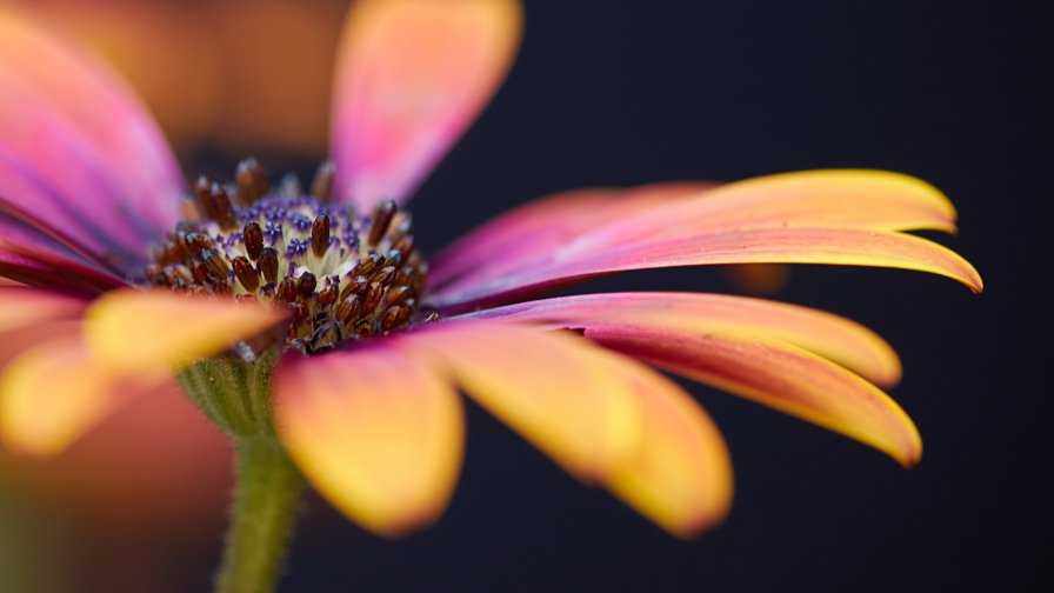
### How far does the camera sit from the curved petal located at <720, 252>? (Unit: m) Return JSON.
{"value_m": 0.088}

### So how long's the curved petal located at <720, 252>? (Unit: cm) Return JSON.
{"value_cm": 2.5}

